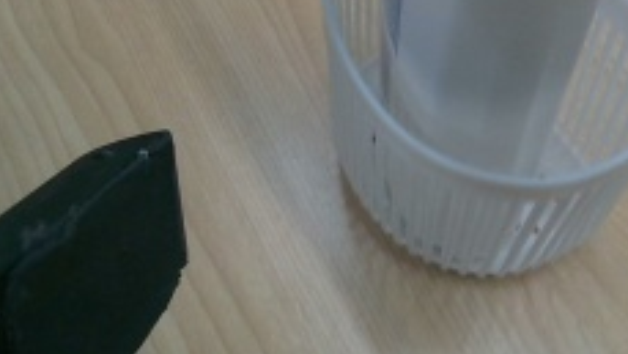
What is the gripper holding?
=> Nothing
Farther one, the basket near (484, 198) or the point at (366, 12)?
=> The point at (366, 12)
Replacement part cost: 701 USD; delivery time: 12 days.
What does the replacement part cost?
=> 701 USD
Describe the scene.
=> A pale, translucent plastic container with slotted, ribbed sides stands on a light wood-grain surface, with a pale upright piece inside it. A dark, angular gripper finger reaches in from the lower left. The image is slightly blurry.
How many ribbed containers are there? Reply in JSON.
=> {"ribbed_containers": 1}
